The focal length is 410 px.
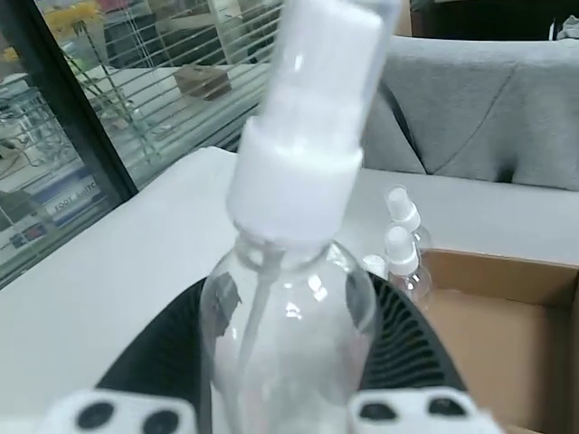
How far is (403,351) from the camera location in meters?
0.091

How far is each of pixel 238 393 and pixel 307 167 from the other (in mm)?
59

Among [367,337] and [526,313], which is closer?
[367,337]

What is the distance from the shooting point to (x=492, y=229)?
474 millimetres

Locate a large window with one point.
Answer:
[136, 90]

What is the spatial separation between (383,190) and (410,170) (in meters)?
0.051

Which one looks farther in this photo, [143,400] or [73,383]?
[73,383]

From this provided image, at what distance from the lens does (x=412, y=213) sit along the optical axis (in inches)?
12.61

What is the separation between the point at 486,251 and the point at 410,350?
402mm

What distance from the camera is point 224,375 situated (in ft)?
0.322

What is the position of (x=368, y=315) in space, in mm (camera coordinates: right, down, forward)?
(18, 25, 103)

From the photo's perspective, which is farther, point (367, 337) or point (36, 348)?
point (36, 348)

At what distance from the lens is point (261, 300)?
95mm

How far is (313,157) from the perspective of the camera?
7.6 centimetres

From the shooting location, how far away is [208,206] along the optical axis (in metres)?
0.656

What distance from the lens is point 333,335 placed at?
0.324 feet

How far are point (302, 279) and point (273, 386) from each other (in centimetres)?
2.7

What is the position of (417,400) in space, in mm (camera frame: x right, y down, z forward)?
(23, 34, 77)
